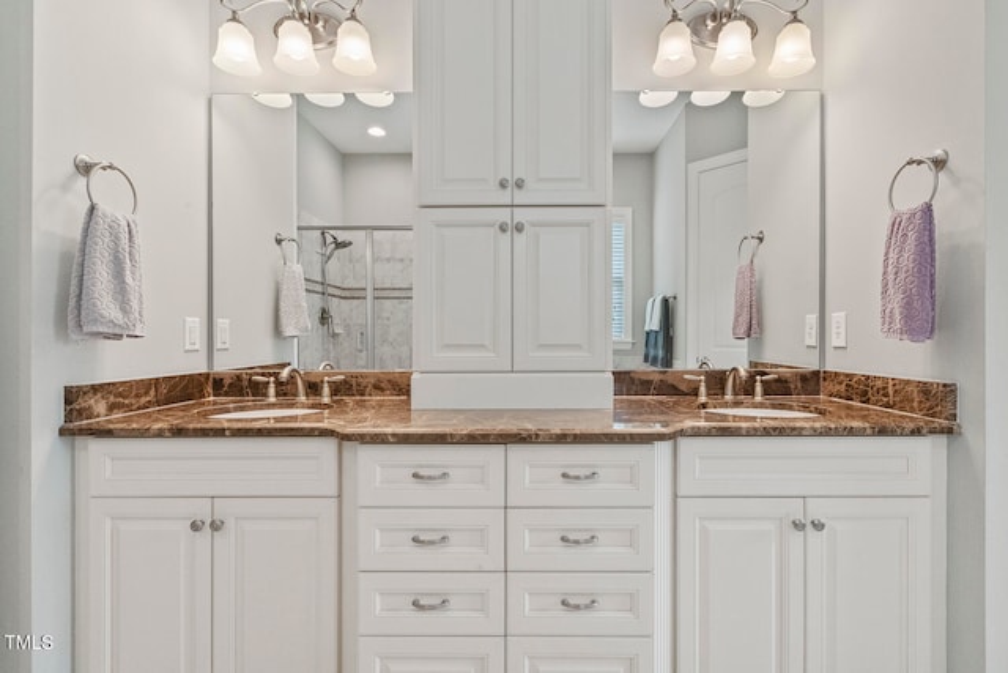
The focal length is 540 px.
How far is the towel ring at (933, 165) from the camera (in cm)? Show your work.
Opposite edges: (947, 150), (890, 210)
Real size ~ 22.3 cm
Size in pixels = sqrt((947 - 890)**2 + (210 - 150)**2) = 83 px
Distance = focal length * real size / size in pixels = 540 * 22.3 / 83 = 145.1 cm
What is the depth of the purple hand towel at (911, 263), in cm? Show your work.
Opposite edges: (908, 208), (907, 341)
Real size ~ 35.1 cm
Size in pixels = sqrt((908 - 907)**2 + (341 - 208)**2) = 133 px
Distance = focal length * real size / size in pixels = 540 * 35.1 / 133 = 142.5 cm
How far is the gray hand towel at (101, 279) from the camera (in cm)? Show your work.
Opposite edges: (99, 203), (99, 337)
Real size ~ 34.9 cm
Size in pixels = 337 - 203 = 134 px
Distance = focal length * real size / size in pixels = 540 * 34.9 / 134 = 140.6 cm
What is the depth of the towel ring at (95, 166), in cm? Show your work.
Opposite edges: (74, 156), (135, 215)
Real size ~ 23.1 cm
Size in pixels = sqrt((135 - 74)**2 + (215 - 156)**2) = 85 px
Distance = focal length * real size / size in pixels = 540 * 23.1 / 85 = 146.8 cm
